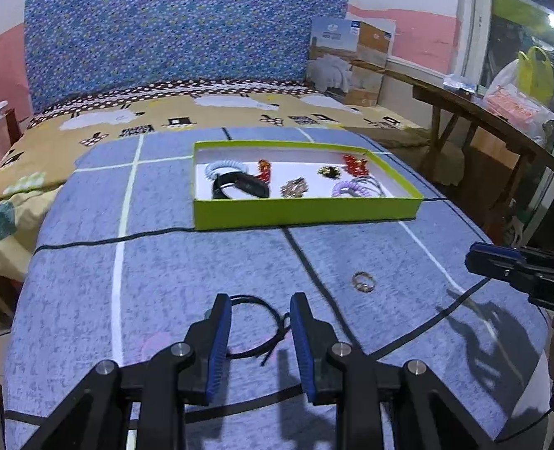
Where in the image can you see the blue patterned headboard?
<184, 41>
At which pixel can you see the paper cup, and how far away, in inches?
The camera can't see the paper cup from here.
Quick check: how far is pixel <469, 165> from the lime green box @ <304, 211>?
Around 51.2 inches, point to point.
